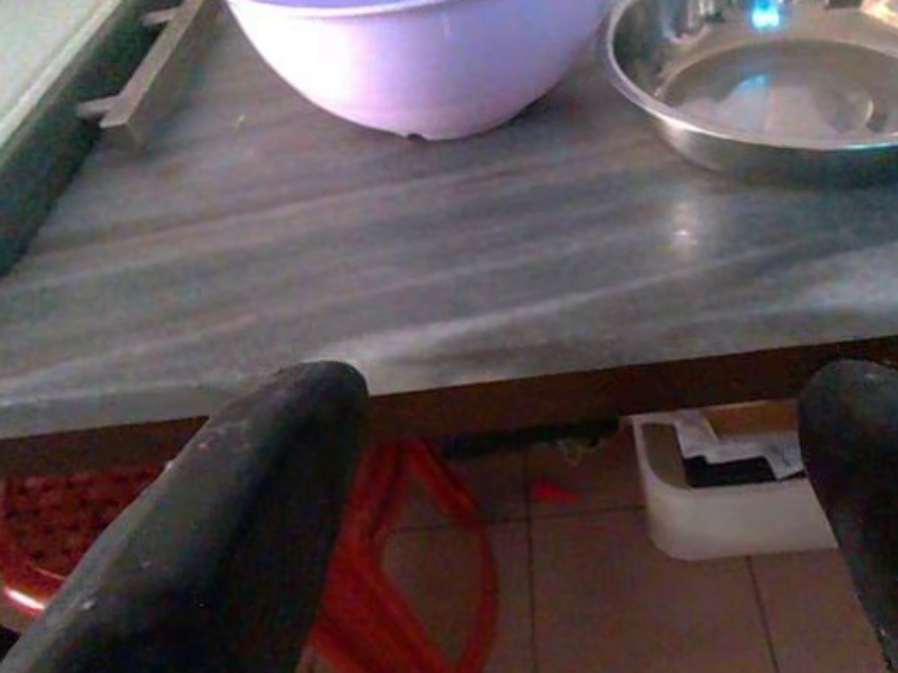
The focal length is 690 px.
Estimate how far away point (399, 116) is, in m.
0.223
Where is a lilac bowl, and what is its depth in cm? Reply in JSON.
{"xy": [420, 33], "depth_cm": 19.2}
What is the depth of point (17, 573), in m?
0.441
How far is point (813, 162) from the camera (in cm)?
19.3
